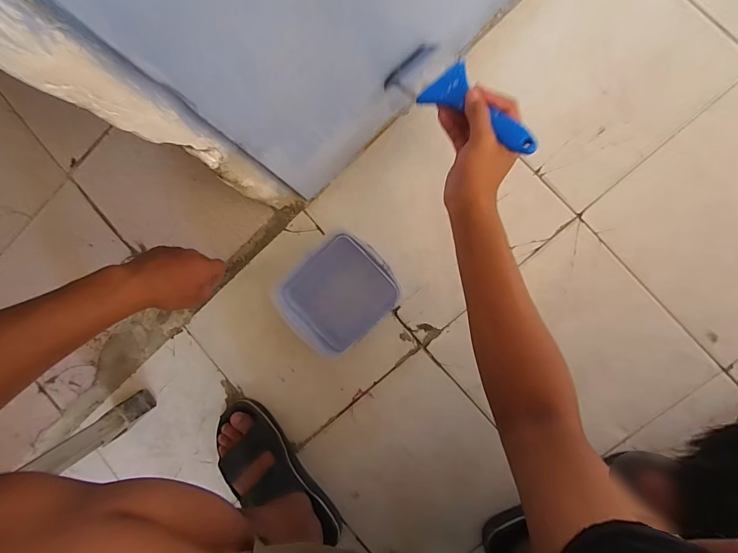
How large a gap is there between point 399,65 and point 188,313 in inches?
20.44

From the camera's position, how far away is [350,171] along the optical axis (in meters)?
0.63

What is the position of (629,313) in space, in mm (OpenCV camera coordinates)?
(386, 58, 586)

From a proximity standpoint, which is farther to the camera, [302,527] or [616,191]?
[616,191]

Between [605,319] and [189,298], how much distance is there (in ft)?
1.96

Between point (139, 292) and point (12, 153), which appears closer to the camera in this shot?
point (139, 292)

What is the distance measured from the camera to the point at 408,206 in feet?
2.04

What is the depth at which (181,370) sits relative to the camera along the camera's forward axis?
65.4 cm

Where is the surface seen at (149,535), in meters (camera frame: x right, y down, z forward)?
(-0.161, 0.189, 0.257)

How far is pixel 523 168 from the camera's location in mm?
594

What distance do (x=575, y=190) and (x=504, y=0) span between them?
0.992 feet

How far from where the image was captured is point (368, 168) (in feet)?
2.06

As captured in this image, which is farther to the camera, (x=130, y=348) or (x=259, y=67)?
(x=130, y=348)

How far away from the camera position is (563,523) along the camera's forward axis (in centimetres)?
31.9

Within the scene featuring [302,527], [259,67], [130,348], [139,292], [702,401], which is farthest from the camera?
[130,348]

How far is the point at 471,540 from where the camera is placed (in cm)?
59.5

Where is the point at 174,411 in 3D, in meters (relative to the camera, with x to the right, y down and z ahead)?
(-0.359, 0.248, 0.655)

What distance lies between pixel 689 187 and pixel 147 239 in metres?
0.86

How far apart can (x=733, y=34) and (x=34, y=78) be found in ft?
2.67

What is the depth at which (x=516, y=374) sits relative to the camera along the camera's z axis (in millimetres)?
424

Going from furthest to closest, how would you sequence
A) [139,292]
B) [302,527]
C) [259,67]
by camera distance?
[302,527] → [139,292] → [259,67]

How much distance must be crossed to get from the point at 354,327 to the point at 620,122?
0.50 meters

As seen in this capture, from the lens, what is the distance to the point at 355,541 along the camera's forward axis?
1.993 feet
